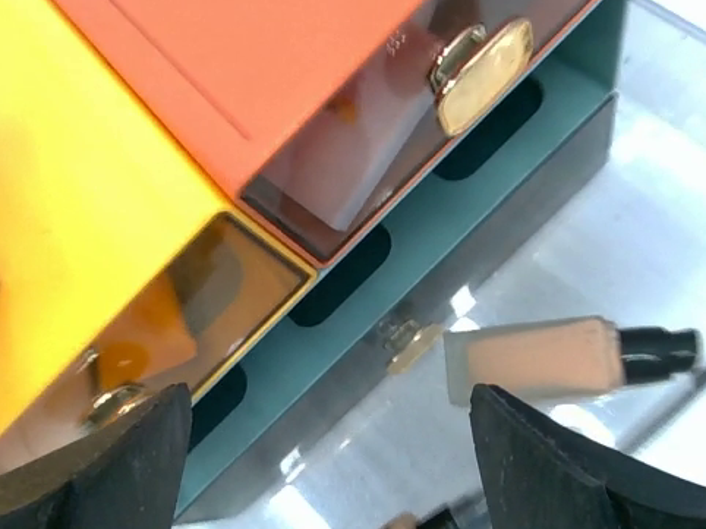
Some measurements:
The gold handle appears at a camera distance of 0.17 meters.
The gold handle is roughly 0.04 meters across.
